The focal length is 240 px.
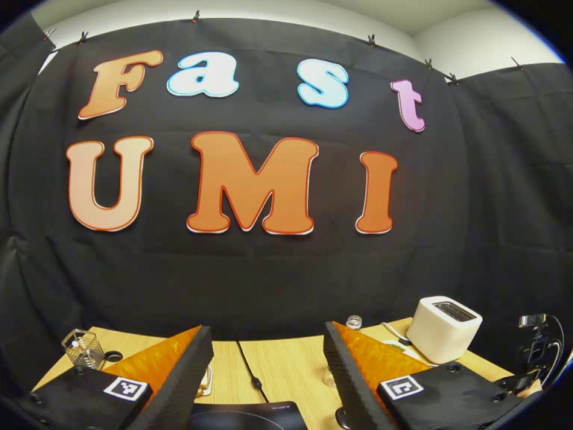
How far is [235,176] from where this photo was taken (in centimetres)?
62.5

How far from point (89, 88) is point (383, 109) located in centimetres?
107.3

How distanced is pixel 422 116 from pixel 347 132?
1.490 ft

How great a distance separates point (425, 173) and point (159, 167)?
93.9 cm

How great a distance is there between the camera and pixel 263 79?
0.65 meters

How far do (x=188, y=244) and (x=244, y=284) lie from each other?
210mm

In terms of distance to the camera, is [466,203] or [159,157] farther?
[466,203]

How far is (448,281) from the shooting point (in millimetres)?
928

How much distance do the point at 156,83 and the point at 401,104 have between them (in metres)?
0.92

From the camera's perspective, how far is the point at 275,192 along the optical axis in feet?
2.16

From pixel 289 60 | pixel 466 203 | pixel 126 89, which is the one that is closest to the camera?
pixel 126 89

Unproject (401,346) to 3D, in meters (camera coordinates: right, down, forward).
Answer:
(0.350, 0.426, 0.537)

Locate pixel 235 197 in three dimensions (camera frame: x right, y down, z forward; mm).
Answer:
(-136, -55, 631)

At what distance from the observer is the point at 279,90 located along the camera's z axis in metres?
0.67

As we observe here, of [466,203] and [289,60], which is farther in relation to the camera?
[466,203]

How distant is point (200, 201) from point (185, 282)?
27.3 centimetres

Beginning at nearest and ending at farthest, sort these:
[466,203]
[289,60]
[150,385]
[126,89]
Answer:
1. [150,385]
2. [126,89]
3. [289,60]
4. [466,203]

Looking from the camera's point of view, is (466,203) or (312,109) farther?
(466,203)

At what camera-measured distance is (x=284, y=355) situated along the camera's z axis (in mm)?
543

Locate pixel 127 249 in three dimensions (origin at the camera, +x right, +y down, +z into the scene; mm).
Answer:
(-453, 111, 568)

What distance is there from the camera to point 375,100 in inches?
30.09

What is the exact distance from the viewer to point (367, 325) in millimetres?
804

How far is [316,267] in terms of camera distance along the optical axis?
71.5 centimetres
